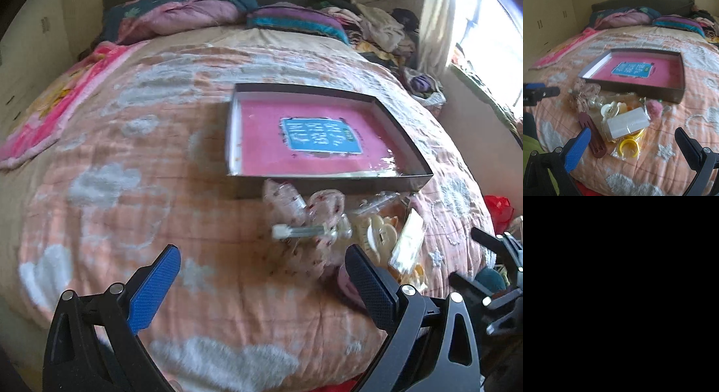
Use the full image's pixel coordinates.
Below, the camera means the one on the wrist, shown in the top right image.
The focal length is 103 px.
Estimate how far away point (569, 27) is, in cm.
181.4
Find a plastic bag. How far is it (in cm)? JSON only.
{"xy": [628, 145], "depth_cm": 17.4}
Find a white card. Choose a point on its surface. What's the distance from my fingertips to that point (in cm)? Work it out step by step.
Where the fingertips would meet: at (633, 127), depth ≈ 12.9 cm
White card: at (627, 123), depth ≈ 17.6 cm
Forward = object depth - fingertip depth = 17.6 - 12.9 = 4.7 cm
Right of the fingertips ≈ -1.1 cm
Down from the fingertips ≈ 0.6 cm
Distance = √(forward² + right² + down²) = √(4.7² + (-1.1)² + 0.6²) = 4.9 cm
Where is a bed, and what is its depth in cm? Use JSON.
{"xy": [709, 96], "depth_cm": 22.6}
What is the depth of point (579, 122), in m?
0.220
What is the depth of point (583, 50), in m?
0.577
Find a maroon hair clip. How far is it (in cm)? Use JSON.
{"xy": [594, 135], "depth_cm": 19.4}
